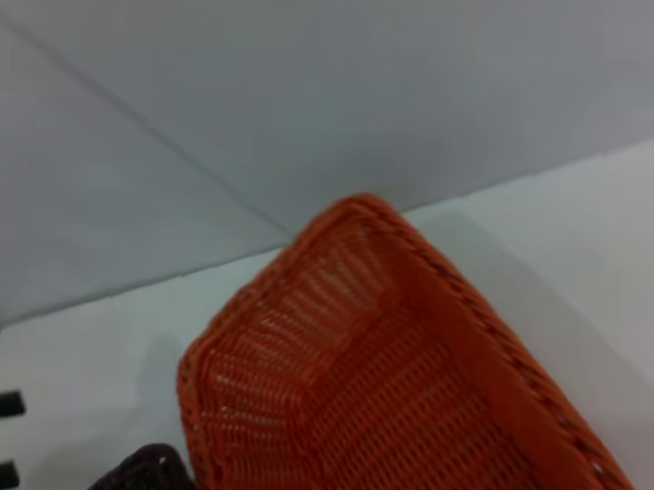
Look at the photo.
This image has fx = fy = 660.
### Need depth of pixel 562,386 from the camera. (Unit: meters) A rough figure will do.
0.39

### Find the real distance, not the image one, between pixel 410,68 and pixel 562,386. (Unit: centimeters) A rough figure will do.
21

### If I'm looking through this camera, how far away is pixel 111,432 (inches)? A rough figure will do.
24

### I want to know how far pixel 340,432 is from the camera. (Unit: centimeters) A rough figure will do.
46

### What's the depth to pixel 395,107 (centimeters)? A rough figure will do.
44

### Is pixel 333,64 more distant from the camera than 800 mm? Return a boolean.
False

